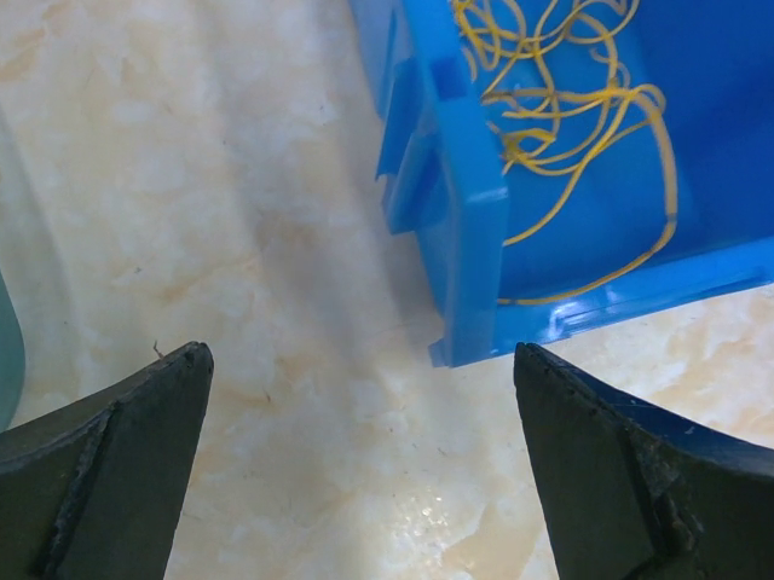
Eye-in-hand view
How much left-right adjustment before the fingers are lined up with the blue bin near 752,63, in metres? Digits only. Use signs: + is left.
-0.145
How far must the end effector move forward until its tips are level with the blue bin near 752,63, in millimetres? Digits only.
106
